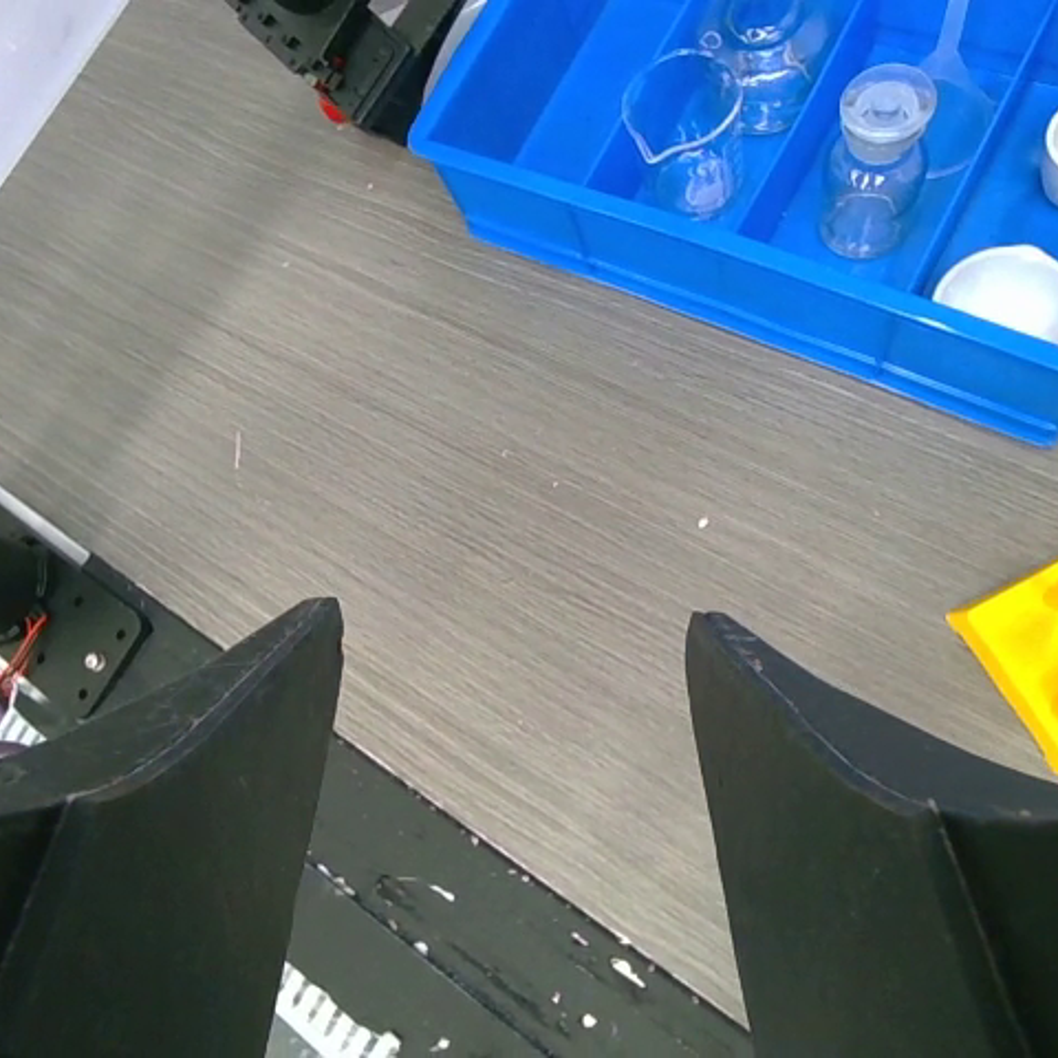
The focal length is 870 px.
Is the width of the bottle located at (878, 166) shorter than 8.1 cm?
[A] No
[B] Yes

B

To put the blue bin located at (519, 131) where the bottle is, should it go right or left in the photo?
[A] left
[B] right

B

